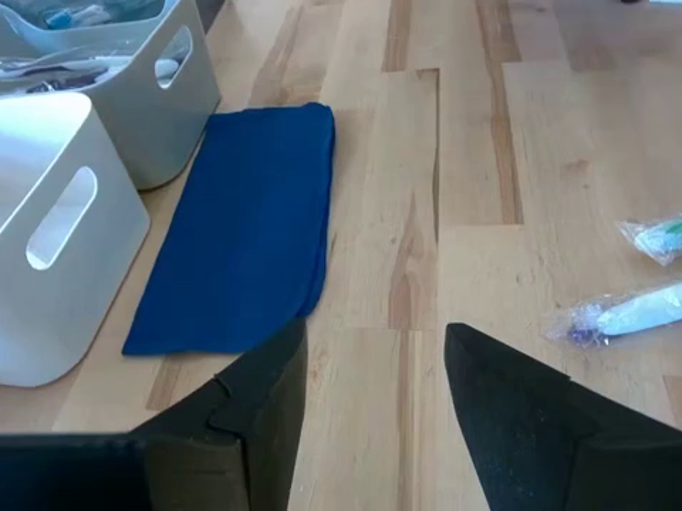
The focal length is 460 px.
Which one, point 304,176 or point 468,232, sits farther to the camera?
point 304,176

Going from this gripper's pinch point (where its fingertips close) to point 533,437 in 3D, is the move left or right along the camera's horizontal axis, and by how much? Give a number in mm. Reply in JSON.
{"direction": "right", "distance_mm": 20}

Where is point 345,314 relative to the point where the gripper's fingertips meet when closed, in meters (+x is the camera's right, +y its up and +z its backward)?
(-0.006, -0.008, -0.113)

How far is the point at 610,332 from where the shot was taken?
0.19m

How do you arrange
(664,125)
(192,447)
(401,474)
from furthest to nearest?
(664,125)
(401,474)
(192,447)

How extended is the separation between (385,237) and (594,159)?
12.6cm

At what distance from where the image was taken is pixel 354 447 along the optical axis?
0.600ft

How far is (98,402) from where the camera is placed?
21.4 centimetres

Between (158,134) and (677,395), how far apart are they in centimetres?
29.5

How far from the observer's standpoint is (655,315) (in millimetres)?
190

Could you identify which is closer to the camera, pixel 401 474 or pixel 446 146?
pixel 401 474

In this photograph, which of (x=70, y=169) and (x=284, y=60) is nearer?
(x=70, y=169)

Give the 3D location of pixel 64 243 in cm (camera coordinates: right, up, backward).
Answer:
(-13.0, 0.6, -21.3)

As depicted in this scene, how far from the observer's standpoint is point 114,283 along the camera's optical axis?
9.88 inches

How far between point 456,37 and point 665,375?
286 millimetres

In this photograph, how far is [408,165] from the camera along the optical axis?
28.0 centimetres

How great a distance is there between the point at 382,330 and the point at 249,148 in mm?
166

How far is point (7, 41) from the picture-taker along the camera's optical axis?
0.37 m

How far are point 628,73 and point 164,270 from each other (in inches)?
12.43

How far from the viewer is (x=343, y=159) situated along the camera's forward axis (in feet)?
0.96

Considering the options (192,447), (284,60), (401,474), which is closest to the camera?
(192,447)

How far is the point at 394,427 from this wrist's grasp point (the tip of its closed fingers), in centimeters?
9.1

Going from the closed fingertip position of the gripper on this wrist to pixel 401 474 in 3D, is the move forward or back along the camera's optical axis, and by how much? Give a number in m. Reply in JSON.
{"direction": "forward", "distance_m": 0.065}

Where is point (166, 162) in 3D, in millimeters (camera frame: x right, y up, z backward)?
(-114, 61, -299)

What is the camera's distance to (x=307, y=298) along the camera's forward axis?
22.9 centimetres

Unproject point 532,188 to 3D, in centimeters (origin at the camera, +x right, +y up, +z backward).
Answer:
(10.4, 3.7, -25.2)

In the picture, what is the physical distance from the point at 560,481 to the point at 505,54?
0.34m
